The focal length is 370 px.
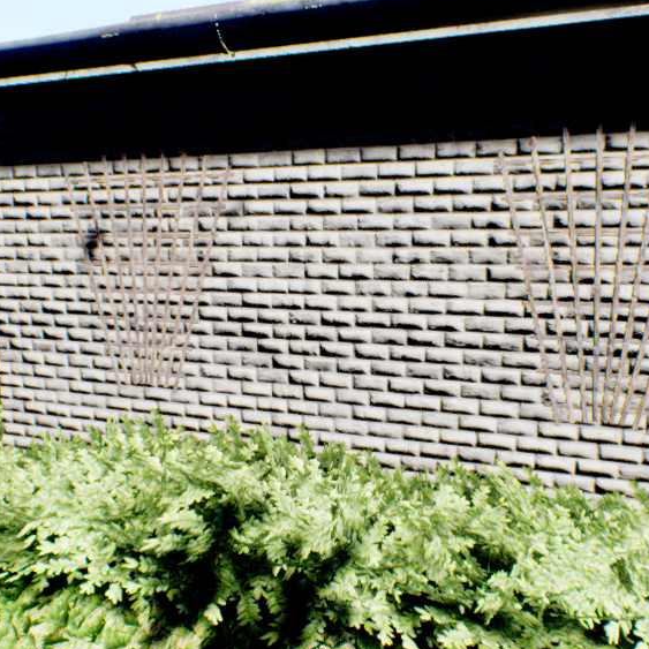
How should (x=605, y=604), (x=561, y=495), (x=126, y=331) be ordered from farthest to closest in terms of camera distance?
(x=126, y=331) → (x=561, y=495) → (x=605, y=604)

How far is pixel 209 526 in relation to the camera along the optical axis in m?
2.39

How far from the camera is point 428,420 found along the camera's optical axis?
266cm

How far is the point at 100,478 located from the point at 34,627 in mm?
895

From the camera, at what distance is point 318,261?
2759mm

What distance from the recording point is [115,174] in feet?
10.1

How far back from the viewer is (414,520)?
2109mm

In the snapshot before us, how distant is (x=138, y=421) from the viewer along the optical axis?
2.93 meters

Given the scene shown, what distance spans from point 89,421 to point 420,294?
3.06 meters

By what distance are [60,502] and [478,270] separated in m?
3.31

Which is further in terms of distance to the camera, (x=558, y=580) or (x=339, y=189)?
(x=339, y=189)

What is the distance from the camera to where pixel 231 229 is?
2893 millimetres

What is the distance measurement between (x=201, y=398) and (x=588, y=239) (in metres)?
3.03

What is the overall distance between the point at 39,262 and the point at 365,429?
3.18 meters

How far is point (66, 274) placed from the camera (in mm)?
3250

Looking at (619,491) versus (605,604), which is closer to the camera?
(605,604)

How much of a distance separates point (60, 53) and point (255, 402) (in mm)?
2870

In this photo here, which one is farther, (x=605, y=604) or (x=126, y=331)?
(x=126, y=331)

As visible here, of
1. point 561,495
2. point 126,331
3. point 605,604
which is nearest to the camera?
point 605,604

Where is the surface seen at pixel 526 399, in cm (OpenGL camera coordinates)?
(138, -51, -251)

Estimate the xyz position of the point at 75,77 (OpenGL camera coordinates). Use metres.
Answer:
(-1.94, 1.92, -2.93)

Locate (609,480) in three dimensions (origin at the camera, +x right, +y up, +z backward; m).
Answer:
(1.90, -1.04, -2.43)

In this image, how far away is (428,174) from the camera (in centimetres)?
256
